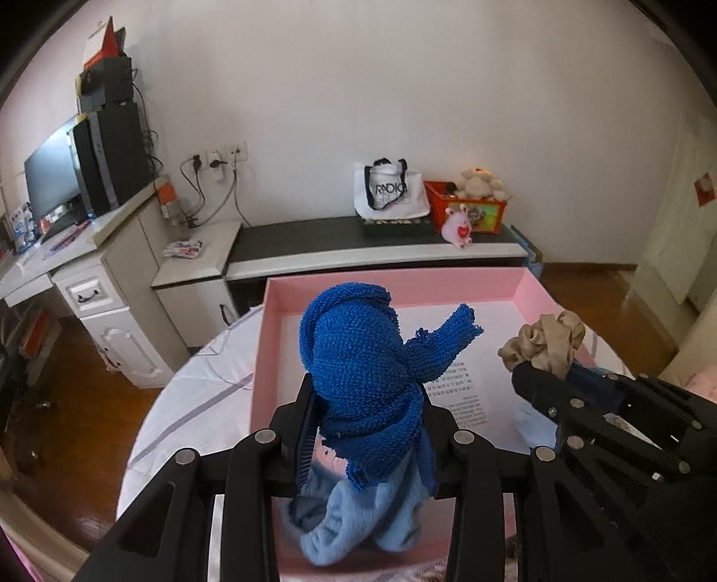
How far is the dark blue knitted cloth at (363, 372) from the surface at (149, 460)?
The Euclidean distance from the dark blue knitted cloth at (363, 372) to the surface at (149, 460) measures 0.237 m.

how far past the surface at (302, 457) is the dark blue knitted cloth at (363, 372), depth-wise
The front-to-back separation from the surface at (302, 457) back to the dark blue knitted cloth at (363, 372) is 0.022 m.

how far is the surface at (529, 120) from the surface at (562, 371) in real life
The surface at (562, 371) and the surface at (529, 120) sit about 1.415 m from each other.

The surface at (149, 460) closer than 0.4 m to the lens? (yes/no)
yes

I'd like to know which is nearer the camera: the surface at (562, 371) or the surface at (554, 139).
Out of the surface at (562, 371) and the surface at (554, 139), closest to the camera is the surface at (562, 371).

